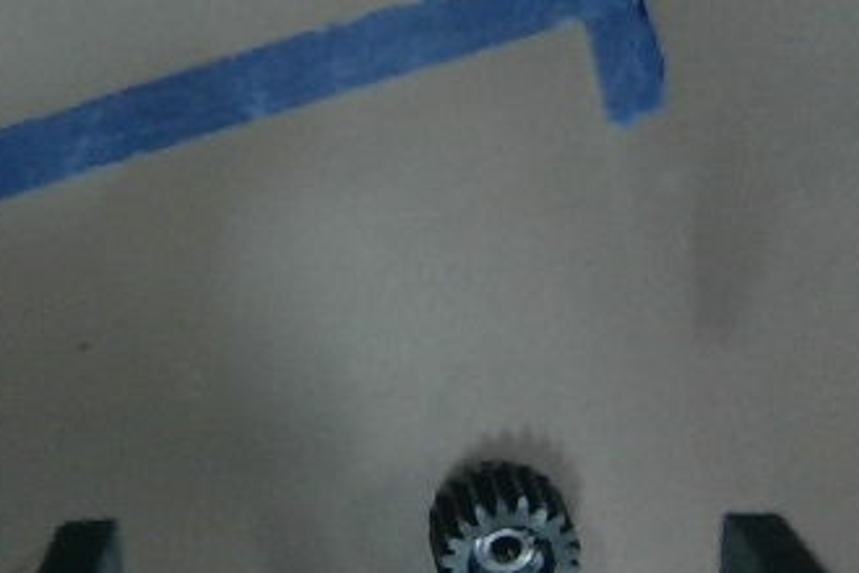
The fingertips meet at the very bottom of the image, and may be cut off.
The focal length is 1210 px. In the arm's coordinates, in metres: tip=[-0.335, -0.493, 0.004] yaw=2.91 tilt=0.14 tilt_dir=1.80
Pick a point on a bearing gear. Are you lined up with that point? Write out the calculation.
Bearing gear: pixel (503, 535)
Where the gripper would land: (391, 459)
Error right in the image ~ 0.017 m
Error up in the image ~ -0.010 m
Image right, in the arm's axes = (cos(yaw), sin(yaw)) = (cos(2.91), sin(2.91)) = (-0.973, 0.230)
Image up, in the arm's axes = (-sin(yaw), cos(yaw)) = (-0.230, -0.973)
Move = error right * image right + error up * image up = 0.017 * (-0.973, 0.230) + (-0.010) * (-0.230, -0.973) = (-0.014, 0.014) m
New position = tip + move = (-0.335, -0.493) + (-0.014, 0.014) = (-0.349, -0.479) m
Distance to move = sqrt((-0.014)**2 + 0.014**2) = 0.01980 m
Lined up (within 0.02 m)? 0.01980 < 0.02, so yes
